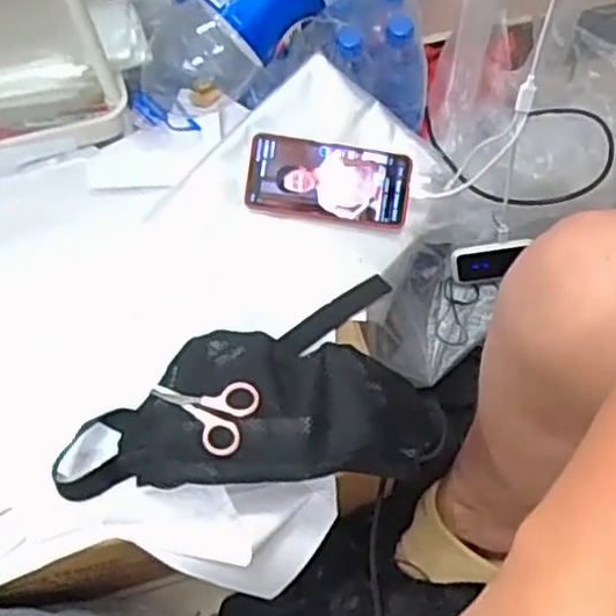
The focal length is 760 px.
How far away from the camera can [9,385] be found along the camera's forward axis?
77.4 cm

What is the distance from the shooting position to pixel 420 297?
35.24 inches

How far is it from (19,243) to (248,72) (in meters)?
0.310

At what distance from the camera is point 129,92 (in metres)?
0.823

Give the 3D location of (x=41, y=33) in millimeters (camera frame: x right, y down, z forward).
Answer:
(-275, -284, 787)

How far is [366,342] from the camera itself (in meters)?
0.755

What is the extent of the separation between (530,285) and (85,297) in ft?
1.782

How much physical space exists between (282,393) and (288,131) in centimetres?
30.1

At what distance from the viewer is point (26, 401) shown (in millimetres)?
768

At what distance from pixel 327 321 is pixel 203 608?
370 millimetres

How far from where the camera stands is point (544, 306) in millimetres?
393

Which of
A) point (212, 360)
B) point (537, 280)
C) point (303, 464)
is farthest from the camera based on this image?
point (212, 360)

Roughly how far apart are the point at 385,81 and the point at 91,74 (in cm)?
32.0

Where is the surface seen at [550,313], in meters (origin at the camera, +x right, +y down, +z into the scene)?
(0.127, 0.003, 0.391)

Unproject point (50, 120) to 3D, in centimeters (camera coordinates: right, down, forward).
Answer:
(-27.6, -20.2, 82.5)

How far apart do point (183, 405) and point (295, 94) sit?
34.4 cm

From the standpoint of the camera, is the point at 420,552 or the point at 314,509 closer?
the point at 314,509

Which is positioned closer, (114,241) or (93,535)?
(93,535)

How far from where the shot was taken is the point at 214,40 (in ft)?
2.694

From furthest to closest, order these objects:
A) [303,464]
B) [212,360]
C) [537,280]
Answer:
[212,360] > [303,464] > [537,280]

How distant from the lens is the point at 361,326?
0.752 meters

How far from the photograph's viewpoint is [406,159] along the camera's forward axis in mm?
791

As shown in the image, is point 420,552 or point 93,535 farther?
point 420,552
